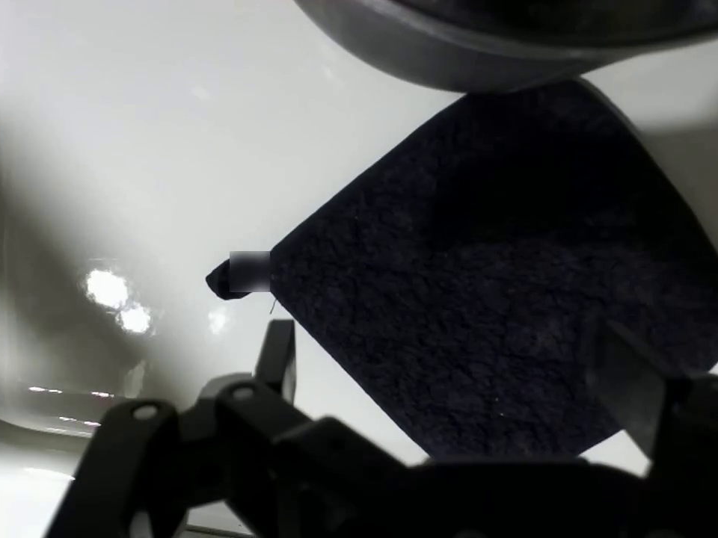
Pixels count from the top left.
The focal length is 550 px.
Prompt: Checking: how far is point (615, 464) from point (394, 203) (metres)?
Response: 0.170 metres

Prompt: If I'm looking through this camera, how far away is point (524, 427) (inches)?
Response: 10.3 inches

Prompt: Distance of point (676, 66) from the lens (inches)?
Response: 8.9 inches

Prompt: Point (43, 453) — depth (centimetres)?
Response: 27.1 centimetres

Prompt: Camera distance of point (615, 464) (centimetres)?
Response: 27.3 centimetres

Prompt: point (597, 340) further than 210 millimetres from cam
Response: no

